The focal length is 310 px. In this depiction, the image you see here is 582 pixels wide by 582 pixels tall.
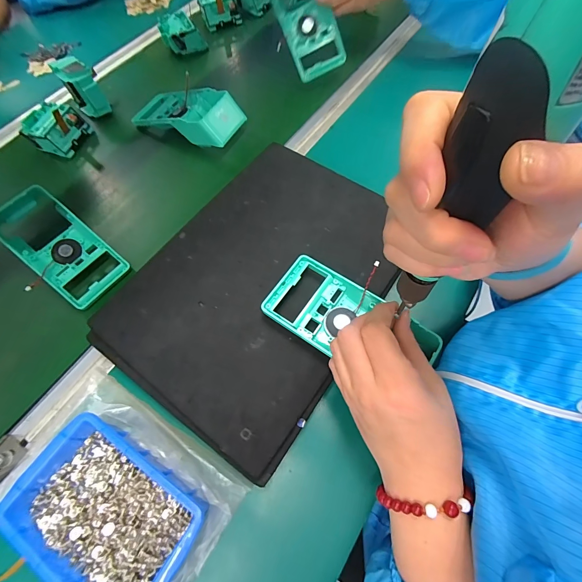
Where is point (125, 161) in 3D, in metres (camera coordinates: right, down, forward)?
(-0.273, -0.212, 0.518)

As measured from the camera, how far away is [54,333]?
1.257 ft

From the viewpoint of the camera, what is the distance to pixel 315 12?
52.5cm

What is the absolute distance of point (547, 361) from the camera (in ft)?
0.749

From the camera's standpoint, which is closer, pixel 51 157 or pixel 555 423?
pixel 555 423

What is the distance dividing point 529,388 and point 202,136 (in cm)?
49.6

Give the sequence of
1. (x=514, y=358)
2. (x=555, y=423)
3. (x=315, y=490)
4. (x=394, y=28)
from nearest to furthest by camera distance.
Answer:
(x=555, y=423) < (x=514, y=358) < (x=315, y=490) < (x=394, y=28)

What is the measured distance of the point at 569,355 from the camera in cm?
21.8

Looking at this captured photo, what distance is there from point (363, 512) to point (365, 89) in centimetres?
62.0

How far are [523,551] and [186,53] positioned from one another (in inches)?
32.44

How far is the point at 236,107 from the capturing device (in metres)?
0.486

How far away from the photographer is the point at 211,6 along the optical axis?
2.070ft

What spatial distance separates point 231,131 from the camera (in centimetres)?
48.4

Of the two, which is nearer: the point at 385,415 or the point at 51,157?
the point at 385,415

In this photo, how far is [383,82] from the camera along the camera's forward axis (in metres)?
0.556

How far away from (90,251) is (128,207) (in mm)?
111

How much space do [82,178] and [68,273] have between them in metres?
0.204

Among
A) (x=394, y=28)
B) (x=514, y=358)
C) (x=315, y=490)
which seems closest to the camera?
(x=514, y=358)

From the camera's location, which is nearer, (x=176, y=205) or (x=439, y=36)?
(x=176, y=205)

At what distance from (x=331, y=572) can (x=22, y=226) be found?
55.9 centimetres

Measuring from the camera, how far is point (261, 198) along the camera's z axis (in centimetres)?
41.5

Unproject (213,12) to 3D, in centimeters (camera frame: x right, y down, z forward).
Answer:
(-15.7, -56.2, 63.7)

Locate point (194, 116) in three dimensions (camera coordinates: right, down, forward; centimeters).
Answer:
(-15.7, -28.4, 51.4)
